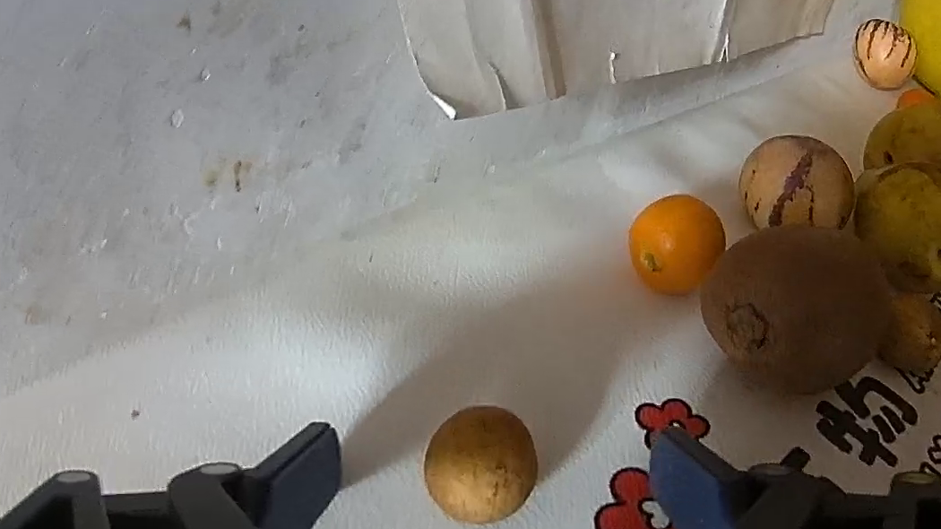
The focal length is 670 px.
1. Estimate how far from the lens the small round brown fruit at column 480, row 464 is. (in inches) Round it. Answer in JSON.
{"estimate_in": 6}
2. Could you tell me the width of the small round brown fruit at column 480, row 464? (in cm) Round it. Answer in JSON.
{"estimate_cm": 3}
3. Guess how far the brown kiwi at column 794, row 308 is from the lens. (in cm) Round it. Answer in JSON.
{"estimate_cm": 17}
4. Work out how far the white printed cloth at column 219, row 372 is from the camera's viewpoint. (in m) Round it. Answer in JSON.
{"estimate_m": 0.18}
